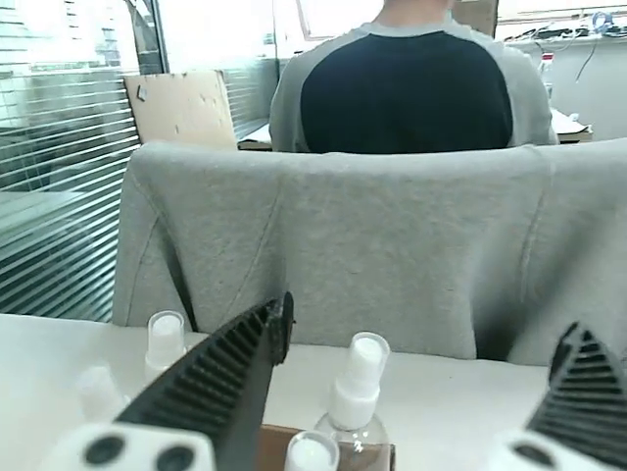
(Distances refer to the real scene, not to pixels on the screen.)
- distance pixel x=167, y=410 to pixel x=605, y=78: 244.6 cm
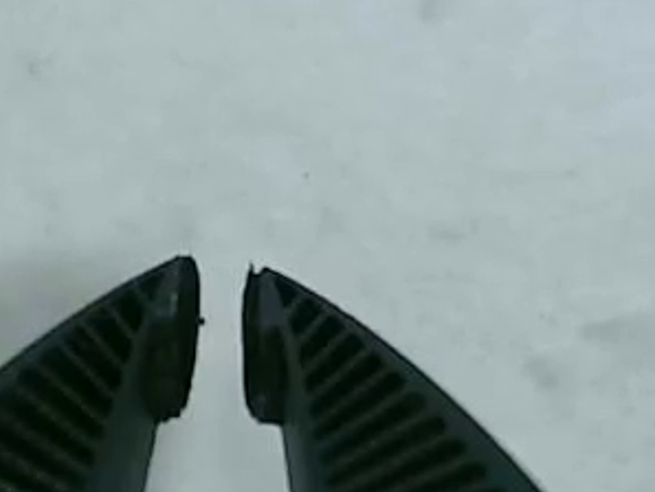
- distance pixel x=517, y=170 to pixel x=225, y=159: 5.7 cm
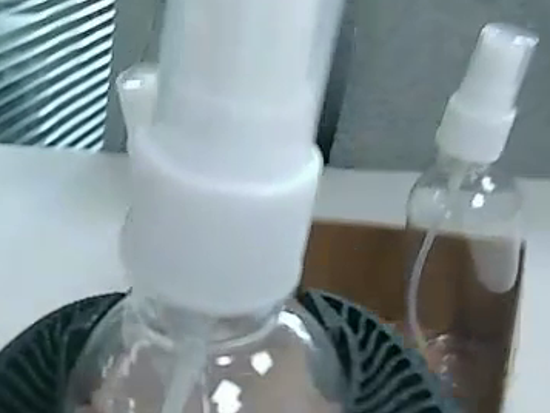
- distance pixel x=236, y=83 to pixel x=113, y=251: 38.0 cm
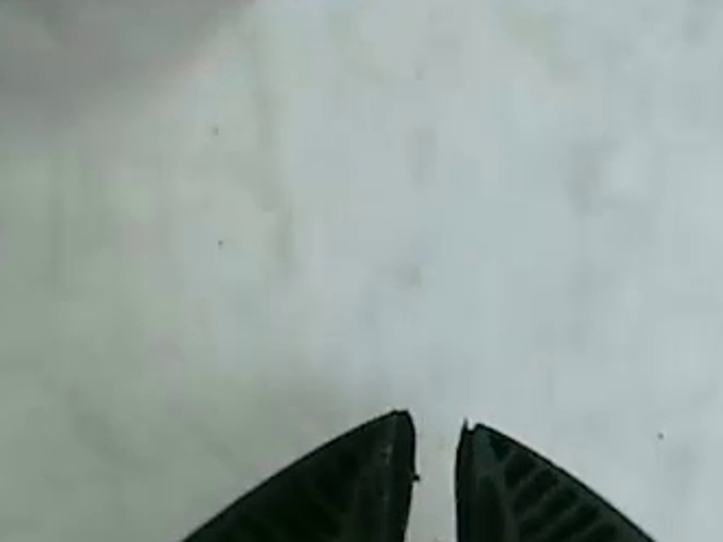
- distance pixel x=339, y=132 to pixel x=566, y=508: 9.4 cm
